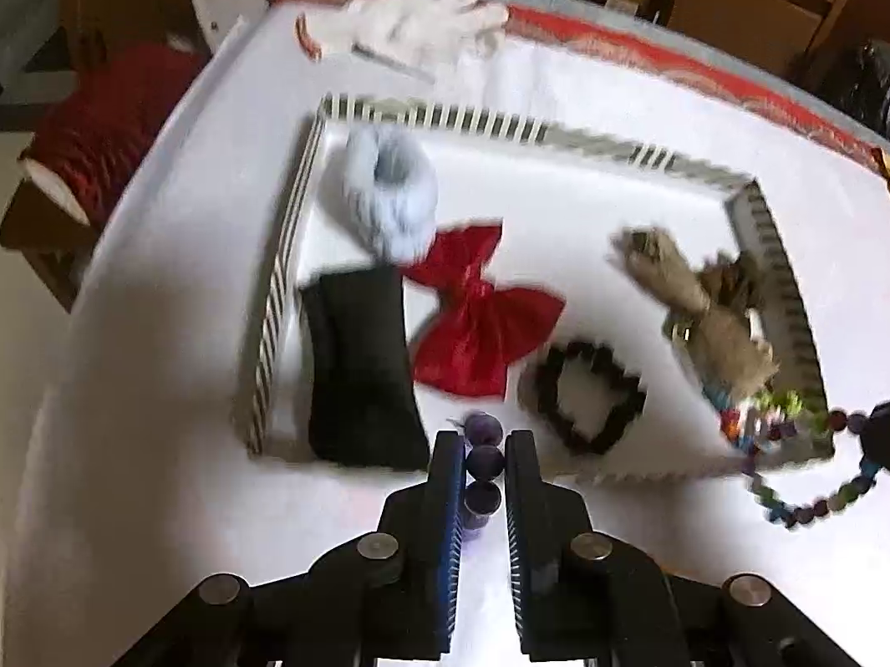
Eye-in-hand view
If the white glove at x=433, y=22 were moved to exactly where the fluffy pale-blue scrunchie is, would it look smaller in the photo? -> no
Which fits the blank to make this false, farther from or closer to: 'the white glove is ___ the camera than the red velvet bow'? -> closer to
